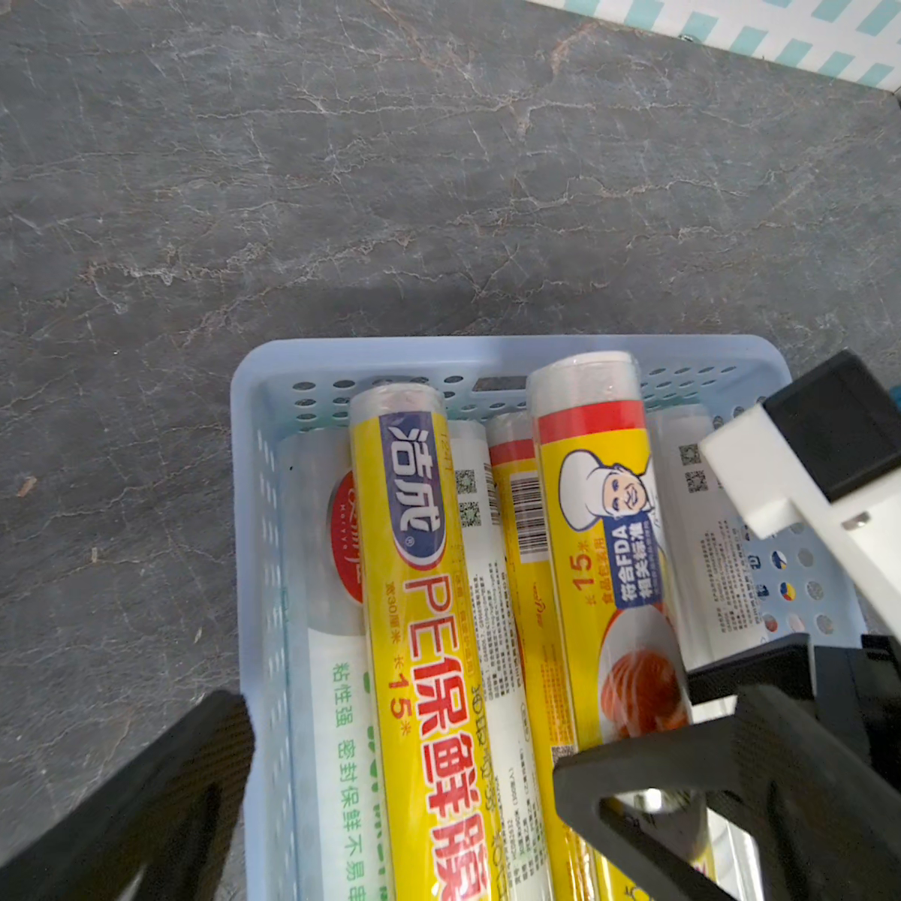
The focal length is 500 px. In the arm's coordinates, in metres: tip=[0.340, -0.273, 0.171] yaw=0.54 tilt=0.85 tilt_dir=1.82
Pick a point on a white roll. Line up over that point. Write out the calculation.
White roll: at (510, 733)
Where the gripper would land: (407, 681)
Error right in the picture ≈ 0.049 m
Error up in the picture ≈ -0.023 m
Picture right, in the arm's axes = (cos(yaw), sin(yaw)) = (cos(0.54), sin(0.54)) = (0.858, 0.514)
Picture up, in the arm's axes = (-sin(yaw), cos(yaw)) = (-0.514, 0.858)
Move = error right × picture right + error up × picture up = 0.049 × (0.858, 0.514) + (-0.023) × (-0.514, 0.858) = (0.054, 0.005) m
New position = tip + move = (0.340, -0.273) + (0.054, 0.005) = (0.394, -0.268) m
Length of the move = √(0.054² + 0.005²) = 0.054 m
Already lined up (within 0.02 m)? 0.054 ≥ 0.02, so no
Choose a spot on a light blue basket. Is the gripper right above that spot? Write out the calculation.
Light blue basket: at (299, 380)
Where the gripper would land: (407, 681)
Error right in the picture ≈ -0.044 m
Error up in the picture ≈ 0.095 m
Picture right, in the arm's axes = (cos(yaw), sin(yaw)) = (cos(0.54), sin(0.54)) = (0.858, 0.514)
Picture up, in the arm's axes = (-sin(yaw), cos(yaw)) = (-0.514, 0.858)
Move = error right × picture right + error up × picture up = -0.044 × (0.858, 0.514) + 0.095 × (-0.514, 0.858) = (-0.087, 0.059) m
New position = tip + move = (0.340, -0.273) + (-0.087, 0.059) = (0.253, -0.214) m
Length of the move = √((-0.087)² + 0.059²) = 0.105 m
Lined up (within 0.02 m)? 0.105 ≥ 0.02, so no
